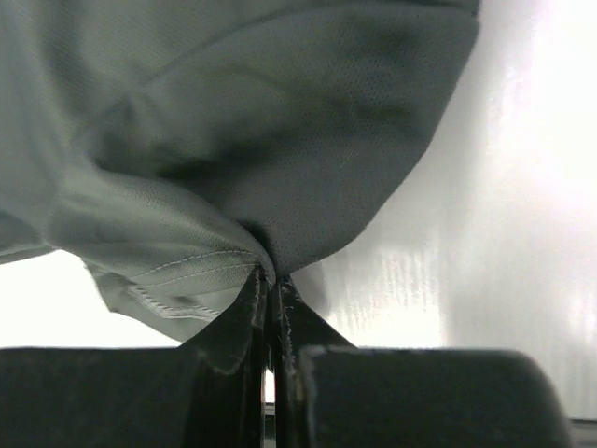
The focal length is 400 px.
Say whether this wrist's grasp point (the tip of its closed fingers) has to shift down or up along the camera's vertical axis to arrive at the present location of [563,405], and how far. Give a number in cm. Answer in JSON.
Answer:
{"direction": "down", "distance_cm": 5.5}

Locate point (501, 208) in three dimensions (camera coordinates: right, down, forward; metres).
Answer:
(0.069, -0.005, 0.141)

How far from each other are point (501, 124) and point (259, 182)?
8.0 centimetres

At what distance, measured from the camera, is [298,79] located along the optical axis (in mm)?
130

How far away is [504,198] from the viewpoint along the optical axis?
0.458ft

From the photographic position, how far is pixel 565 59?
12.0 centimetres

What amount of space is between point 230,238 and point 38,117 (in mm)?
96

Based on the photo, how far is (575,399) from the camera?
16.8 centimetres

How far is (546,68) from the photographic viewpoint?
0.12 metres

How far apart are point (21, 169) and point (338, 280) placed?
147 millimetres

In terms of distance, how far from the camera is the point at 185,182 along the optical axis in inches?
5.98

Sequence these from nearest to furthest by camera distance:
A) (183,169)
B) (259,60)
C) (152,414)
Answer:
(152,414), (259,60), (183,169)

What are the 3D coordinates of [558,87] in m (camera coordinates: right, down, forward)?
(0.076, -0.040, 0.123)

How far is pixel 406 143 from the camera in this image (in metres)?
0.13

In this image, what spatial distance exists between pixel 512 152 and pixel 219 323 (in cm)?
10.6

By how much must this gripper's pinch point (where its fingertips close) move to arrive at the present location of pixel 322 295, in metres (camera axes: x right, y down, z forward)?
(0.020, 0.010, 0.022)

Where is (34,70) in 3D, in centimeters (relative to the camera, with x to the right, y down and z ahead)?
(-10.1, -5.9, 14.7)

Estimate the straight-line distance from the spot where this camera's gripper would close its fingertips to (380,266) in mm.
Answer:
43

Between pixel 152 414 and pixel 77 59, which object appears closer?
pixel 152 414

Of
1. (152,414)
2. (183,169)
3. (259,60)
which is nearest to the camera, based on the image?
(152,414)

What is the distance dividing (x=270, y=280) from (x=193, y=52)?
0.263 ft

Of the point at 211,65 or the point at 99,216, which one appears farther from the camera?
the point at 99,216

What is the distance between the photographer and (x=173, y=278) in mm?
163

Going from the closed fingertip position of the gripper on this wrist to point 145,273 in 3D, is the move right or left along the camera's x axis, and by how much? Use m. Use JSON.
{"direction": "left", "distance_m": 0.054}

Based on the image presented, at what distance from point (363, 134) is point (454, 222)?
4.6cm

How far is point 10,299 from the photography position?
21.4 cm
